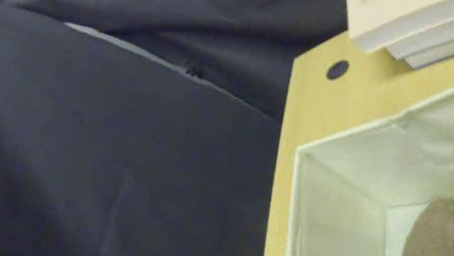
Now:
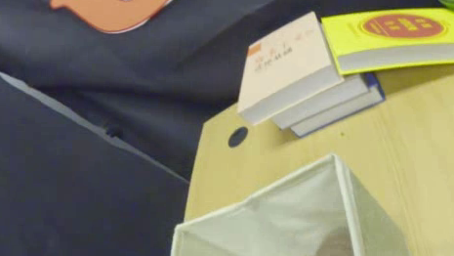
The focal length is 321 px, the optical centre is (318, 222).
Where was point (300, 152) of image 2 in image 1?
[416, 84]
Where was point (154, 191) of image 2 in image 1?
[238, 128]
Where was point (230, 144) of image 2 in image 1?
[329, 77]
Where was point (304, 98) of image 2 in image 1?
[425, 27]
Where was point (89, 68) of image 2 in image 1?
[165, 8]
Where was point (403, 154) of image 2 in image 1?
out of view
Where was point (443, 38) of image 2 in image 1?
out of view
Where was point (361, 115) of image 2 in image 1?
out of view
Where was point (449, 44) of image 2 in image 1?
out of view
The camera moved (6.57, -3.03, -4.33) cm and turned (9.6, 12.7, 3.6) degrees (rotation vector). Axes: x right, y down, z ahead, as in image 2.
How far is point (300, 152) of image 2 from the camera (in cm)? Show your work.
Match in image 1: (416, 84)
Lens distortion: too large to triangulate
Depth by eye ≈ 52.7 cm
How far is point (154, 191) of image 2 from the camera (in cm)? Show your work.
Match in image 1: (238, 128)
Lens distortion: too large to triangulate
Depth by eye ≈ 94.5 cm
